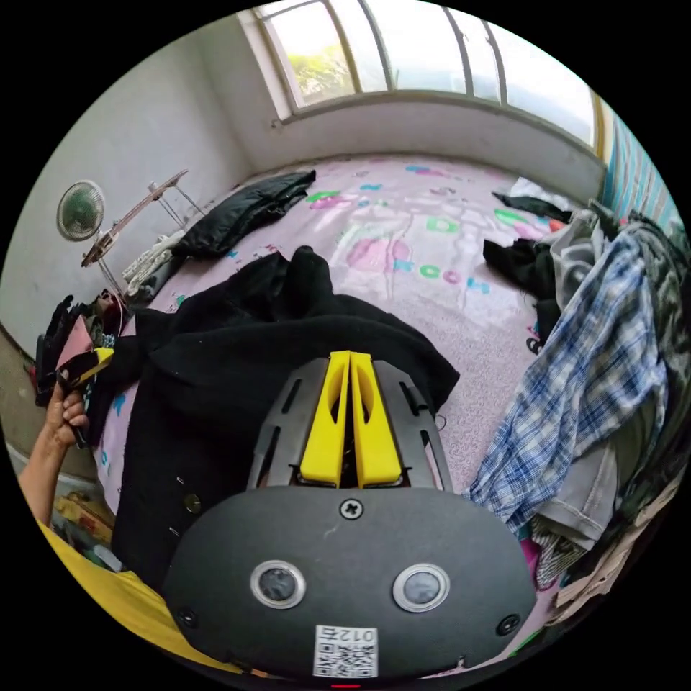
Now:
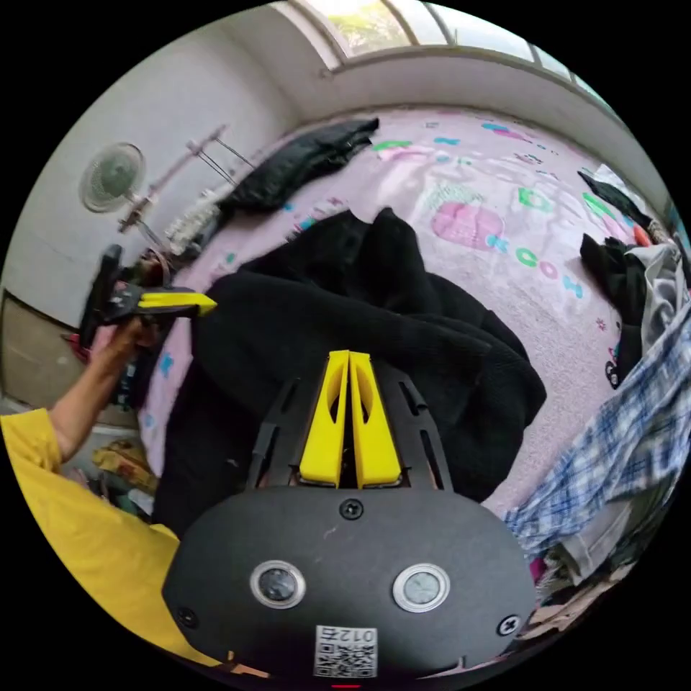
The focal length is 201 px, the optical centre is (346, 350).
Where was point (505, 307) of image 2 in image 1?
[411, 313]
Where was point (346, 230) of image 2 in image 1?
[274, 268]
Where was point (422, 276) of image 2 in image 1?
[328, 295]
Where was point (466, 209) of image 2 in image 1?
[378, 243]
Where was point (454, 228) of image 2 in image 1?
[366, 259]
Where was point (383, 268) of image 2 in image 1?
[300, 294]
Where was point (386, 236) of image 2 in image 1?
[303, 269]
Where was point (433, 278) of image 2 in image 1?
[341, 296]
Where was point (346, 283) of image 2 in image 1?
[273, 310]
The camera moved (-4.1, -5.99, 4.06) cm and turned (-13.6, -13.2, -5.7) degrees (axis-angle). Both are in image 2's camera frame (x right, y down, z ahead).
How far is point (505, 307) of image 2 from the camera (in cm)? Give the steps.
Same point in image 1: (411, 313)
Lens distortion: too large to triangulate
Depth by eye ≈ 23.4 cm
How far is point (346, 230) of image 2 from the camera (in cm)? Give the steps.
Same point in image 1: (274, 268)
Lens distortion: too large to triangulate
Depth by eye ≈ 31.0 cm
